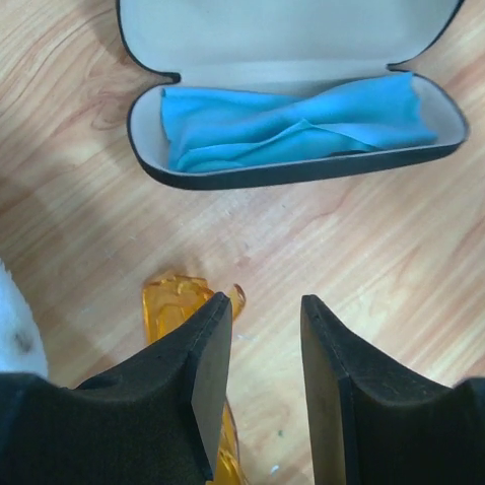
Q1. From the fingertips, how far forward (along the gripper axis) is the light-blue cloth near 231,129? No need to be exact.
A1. About 7 cm, forward only.

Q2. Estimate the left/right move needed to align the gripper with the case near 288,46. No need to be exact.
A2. Approximately 1 cm to the right.

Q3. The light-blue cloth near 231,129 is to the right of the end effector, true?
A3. no

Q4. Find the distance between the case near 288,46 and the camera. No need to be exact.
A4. Estimated at 21 cm.

